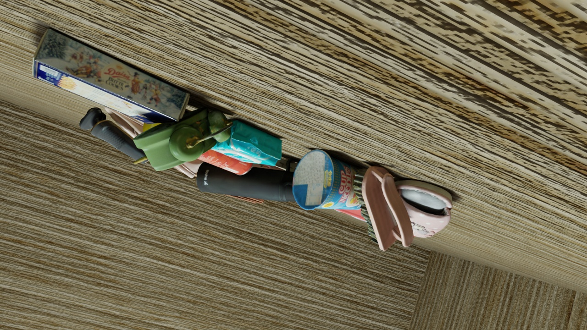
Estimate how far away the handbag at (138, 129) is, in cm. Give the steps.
Opposite edges: (104, 109), (196, 170)
Physical size parallel to the image plane: about 24.6 cm
Apparent size = sqrt((196 - 104)^2 + (170 - 109)^2) = 110 px
Focal length: about 420 px
Distance from the camera = focal length * physical size / apparent size = 420 * 24.6 / 110 = 93.9 cm
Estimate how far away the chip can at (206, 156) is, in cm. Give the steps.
Opposite edges: (142, 126), (249, 170)
Physical size parallel to the image plane: about 21.6 cm
Apparent size = sqrt((249 - 142)^2 + (170 - 126)^2) = 116 px
Distance from the camera = focal length * physical size / apparent size = 420 * 21.6 / 116 = 78.2 cm
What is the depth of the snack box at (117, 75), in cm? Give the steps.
Opposite edges: (36, 50), (184, 110)
Physical size parallel to the image plane: about 22.7 cm
Apparent size = sqrt((184 - 36)^2 + (110 - 50)^2) = 160 px
Distance from the camera = focal length * physical size / apparent size = 420 * 22.7 / 160 = 59.6 cm
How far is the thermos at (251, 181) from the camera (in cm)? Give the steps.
Opposite edges: (196, 176), (292, 187)
Physical size parallel to the image plane: about 20.3 cm
Apparent size = sqrt((292 - 196)^2 + (187 - 176)^2) = 97 px
Distance from the camera = focal length * physical size / apparent size = 420 * 20.3 / 97 = 87.9 cm
